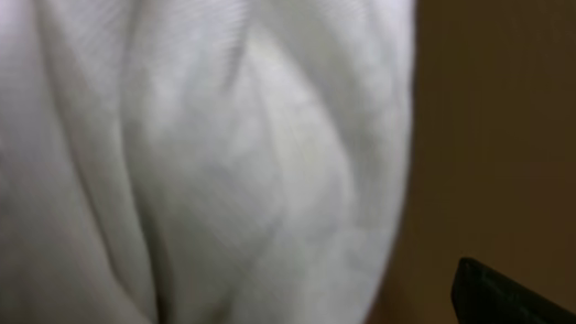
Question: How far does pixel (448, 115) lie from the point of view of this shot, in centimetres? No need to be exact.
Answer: Looks like 22 centimetres.

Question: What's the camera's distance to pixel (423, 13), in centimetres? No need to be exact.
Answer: Close to 21 centimetres.

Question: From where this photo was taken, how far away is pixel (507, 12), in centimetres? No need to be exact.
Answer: Around 20 centimetres.

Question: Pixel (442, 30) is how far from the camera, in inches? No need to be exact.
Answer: Its depth is about 8 inches.

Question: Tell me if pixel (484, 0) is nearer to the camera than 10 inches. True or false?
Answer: True.

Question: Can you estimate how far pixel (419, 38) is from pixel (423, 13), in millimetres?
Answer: It comes to 14 millimetres.

